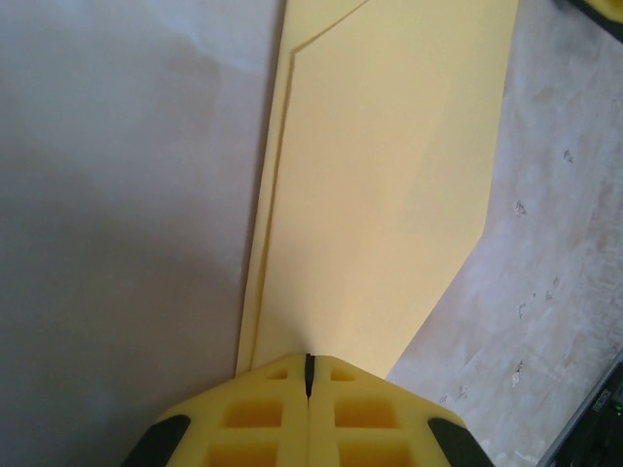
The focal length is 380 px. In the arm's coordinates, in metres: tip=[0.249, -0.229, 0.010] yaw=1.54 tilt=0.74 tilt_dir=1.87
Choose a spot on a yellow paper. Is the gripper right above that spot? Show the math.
Yellow paper: pixel (390, 85)
Where the gripper would land: (302, 372)
Error right in the picture ≈ 0.025 m
Error up in the picture ≈ 0.070 m
Picture right, in the arm's axes = (cos(yaw), sin(yaw)) = (cos(1.54), sin(1.54)) = (0.031, 1.000)
Picture up, in the arm's axes = (-sin(yaw), cos(yaw)) = (-1.000, 0.031)
Move = error right * picture right + error up * picture up = 0.025 * (0.031, 1.000) + 0.070 * (-1.000, 0.031) = (-0.069, 0.027) m
Target = tip + move = (0.249, -0.229) + (-0.069, 0.027) = (0.180, -0.202) m
Distance to move = sqrt((-0.069)^2 + 0.027^2) = 0.074 m
Lined up (within 0.02 m)? 0.074 >= 0.02, so no
